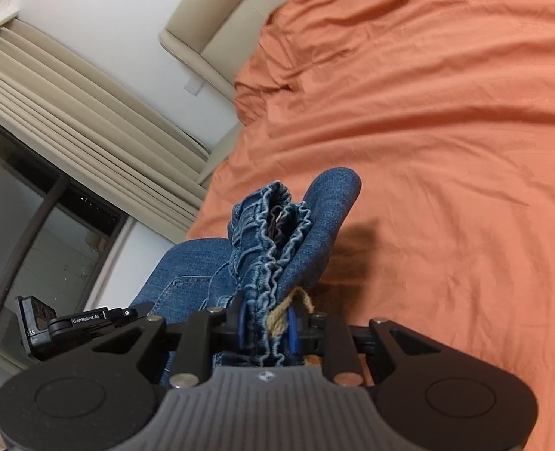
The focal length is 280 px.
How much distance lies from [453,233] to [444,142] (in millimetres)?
99

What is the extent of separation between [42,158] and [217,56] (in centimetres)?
116.1

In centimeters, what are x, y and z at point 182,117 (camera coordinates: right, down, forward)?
(-57.1, -65.9, 153.7)

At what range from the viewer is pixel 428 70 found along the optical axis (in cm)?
27.9

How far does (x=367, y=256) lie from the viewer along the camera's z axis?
24.2 cm

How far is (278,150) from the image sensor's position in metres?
0.47

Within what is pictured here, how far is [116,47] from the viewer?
3.760ft

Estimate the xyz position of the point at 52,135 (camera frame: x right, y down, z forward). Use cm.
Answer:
(-107.1, -44.4, 96.2)

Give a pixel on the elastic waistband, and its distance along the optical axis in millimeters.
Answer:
(270, 280), 124 millimeters

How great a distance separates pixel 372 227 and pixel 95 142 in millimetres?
1369

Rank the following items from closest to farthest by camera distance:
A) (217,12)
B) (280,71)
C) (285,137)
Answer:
1. (285,137)
2. (280,71)
3. (217,12)

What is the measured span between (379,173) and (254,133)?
51.4cm

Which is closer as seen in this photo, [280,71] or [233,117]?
[280,71]

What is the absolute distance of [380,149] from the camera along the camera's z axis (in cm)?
28.3

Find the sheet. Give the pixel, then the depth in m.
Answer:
(438, 168), 0.219 m

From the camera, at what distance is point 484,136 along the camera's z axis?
18.7cm

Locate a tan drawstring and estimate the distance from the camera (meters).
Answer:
(278, 320), 0.114 meters

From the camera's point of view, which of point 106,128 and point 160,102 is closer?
point 106,128

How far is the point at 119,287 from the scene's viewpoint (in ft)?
3.82

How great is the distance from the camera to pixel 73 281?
141.3 cm
